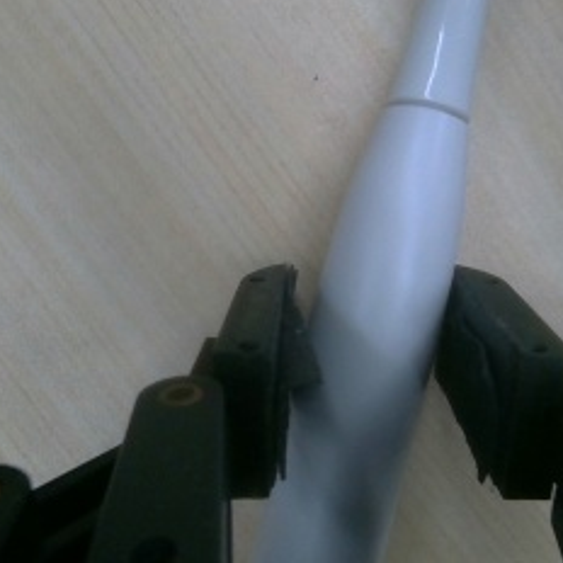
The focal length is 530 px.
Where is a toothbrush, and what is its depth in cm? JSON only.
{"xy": [387, 277], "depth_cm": 8.3}
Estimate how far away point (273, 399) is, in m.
0.071
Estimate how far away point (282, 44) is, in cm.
11.2
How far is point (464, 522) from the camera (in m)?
0.123
